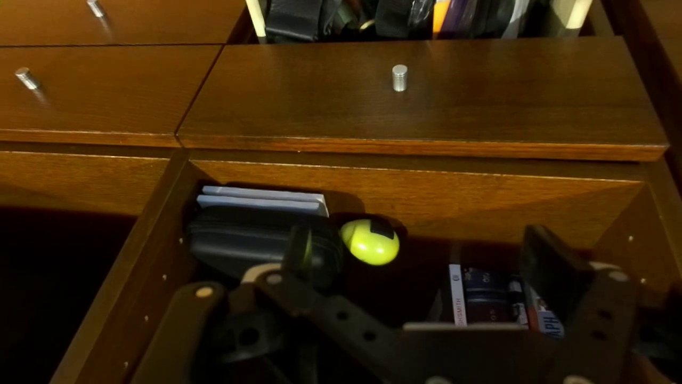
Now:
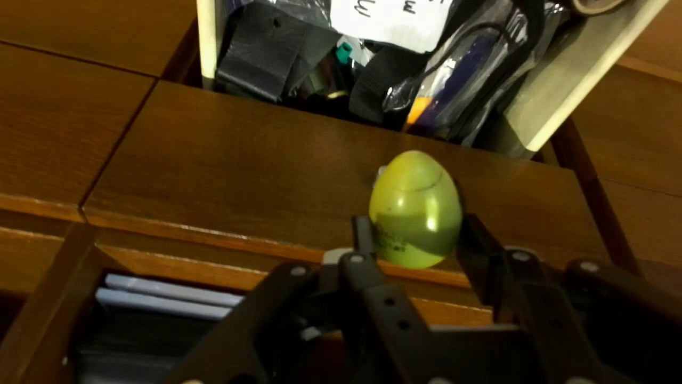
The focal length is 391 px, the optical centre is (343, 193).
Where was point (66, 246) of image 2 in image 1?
[171, 162]
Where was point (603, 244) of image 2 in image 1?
[660, 100]
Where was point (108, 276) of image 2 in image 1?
[204, 187]
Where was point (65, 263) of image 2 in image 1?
[171, 172]
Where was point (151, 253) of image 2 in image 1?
[224, 161]
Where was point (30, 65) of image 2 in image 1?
[143, 55]
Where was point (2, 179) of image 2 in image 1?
[130, 124]
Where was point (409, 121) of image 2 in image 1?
[435, 29]
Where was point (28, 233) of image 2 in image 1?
[149, 158]
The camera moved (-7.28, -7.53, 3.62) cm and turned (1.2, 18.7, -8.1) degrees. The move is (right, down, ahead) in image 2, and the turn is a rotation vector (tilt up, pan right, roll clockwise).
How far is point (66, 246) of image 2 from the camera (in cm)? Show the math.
Match in image 1: (171, 162)
Lens distortion: small
Corrected for the turn = (171, 162) rotated by (-1.2, -18.7, 8.1) degrees = (-6, 124)
Parallax in y = 124 - 246 = -122 px
Pixels from centre = 124 - 193 = -69 px
Depth = (focal length · move down - pixels from centre · move ahead) / parallax = (391 · (-7.53) - (-69) · 3.62) / (-122) = (-2944.23 - (-249.78)) / (-122) = -2694.45 / (-122) = 22.1 cm
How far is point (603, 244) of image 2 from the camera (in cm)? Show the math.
Match in image 1: (660, 100)
Lens distortion: small
Corrected for the turn = (660, 100) rotated by (-1.2, -18.7, 8.1) degrees = (495, 153)
Parallax in x = 495 - 603 = -108 px
Pixels from centre = 495 - 343 = 152 px
Depth = (focal length · move right - pixels from centre · move ahead) / parallax = (391 · (-7.28) - 152 · 3.62) / (-108) = (-2846.48 - 550.24) / (-108) = -3396.72 / (-108) = 31.5 cm
